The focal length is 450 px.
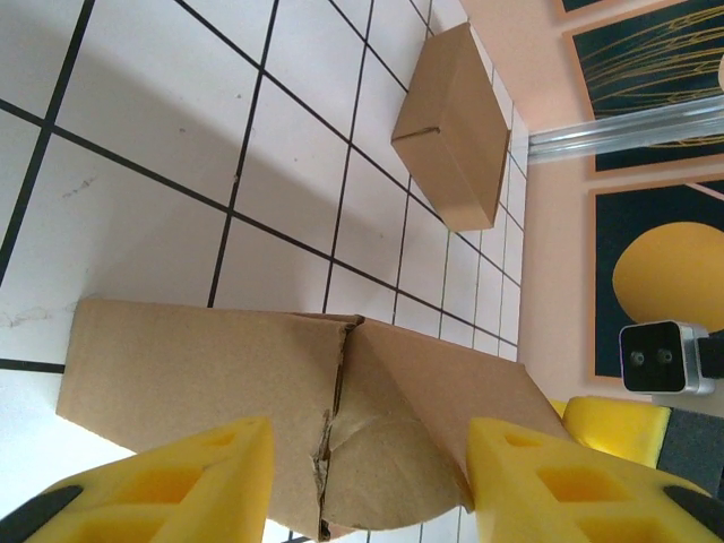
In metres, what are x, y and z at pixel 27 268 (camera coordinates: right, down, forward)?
(-0.138, -0.002, 0.184)

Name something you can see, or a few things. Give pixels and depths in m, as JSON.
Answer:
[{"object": "box", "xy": [204, 375], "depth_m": 0.140}]

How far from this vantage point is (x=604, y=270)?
2.392 ft

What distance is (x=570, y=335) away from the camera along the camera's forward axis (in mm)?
727

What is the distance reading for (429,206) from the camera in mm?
484

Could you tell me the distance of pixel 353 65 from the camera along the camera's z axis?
377 mm

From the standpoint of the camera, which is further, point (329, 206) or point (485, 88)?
point (485, 88)

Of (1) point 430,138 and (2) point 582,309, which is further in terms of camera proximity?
(2) point 582,309

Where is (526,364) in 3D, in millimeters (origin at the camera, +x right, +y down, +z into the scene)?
(280, 153, 749)

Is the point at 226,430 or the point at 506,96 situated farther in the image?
the point at 506,96

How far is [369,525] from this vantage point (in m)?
0.098

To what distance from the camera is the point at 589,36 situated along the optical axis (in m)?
0.598

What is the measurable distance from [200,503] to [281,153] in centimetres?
27.1

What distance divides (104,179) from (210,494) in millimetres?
193

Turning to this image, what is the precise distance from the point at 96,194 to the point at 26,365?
0.263 feet

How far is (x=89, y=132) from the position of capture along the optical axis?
8.07 inches

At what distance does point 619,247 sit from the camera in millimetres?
727

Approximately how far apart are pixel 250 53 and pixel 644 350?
30.8 cm
